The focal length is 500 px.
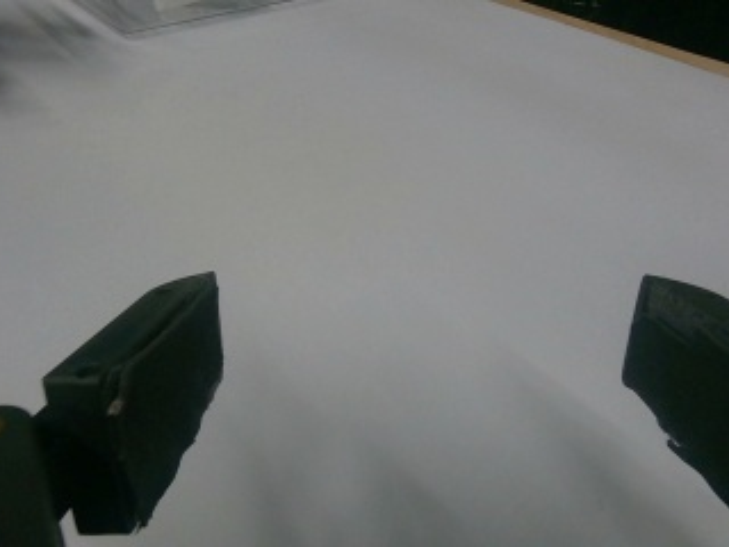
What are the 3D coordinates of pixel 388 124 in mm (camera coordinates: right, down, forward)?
(14, -85, 281)

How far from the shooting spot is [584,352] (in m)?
0.17

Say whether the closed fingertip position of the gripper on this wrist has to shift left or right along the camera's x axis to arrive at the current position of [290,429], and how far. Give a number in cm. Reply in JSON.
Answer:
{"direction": "left", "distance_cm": 3.3}

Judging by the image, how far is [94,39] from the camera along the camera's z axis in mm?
356

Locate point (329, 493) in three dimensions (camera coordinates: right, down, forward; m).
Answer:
(-0.010, 0.061, 0.136)

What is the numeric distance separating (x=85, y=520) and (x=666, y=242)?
9.10 inches

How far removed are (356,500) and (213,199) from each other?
149 mm

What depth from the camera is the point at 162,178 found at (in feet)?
0.78

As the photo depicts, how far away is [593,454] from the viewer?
0.14 m

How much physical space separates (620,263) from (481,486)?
11.9 cm

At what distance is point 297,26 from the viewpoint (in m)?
0.39

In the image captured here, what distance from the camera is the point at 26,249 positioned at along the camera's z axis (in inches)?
7.92

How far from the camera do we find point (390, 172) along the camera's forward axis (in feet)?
0.81

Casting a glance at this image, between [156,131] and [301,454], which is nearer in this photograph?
[301,454]

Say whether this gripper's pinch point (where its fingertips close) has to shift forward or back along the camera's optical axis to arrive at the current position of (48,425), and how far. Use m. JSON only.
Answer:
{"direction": "back", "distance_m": 0.052}

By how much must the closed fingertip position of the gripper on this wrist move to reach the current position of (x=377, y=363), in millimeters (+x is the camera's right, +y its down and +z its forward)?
(-6, 24, 54)

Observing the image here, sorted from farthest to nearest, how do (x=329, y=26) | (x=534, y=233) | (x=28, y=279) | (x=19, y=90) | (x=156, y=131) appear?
1. (x=329, y=26)
2. (x=19, y=90)
3. (x=156, y=131)
4. (x=534, y=233)
5. (x=28, y=279)

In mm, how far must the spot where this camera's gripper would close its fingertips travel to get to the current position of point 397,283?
81

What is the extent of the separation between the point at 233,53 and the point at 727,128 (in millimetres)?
321

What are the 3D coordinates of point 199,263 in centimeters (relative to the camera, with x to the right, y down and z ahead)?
(-6.5, -0.4, 19.8)

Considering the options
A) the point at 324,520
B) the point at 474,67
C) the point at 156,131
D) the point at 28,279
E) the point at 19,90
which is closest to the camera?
the point at 324,520

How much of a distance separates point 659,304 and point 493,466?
7.8 centimetres

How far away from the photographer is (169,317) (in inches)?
2.88

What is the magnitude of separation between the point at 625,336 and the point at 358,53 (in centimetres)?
26.9

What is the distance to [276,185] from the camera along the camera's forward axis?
237mm

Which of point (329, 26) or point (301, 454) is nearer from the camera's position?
point (301, 454)

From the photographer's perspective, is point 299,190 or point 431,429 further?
point 299,190
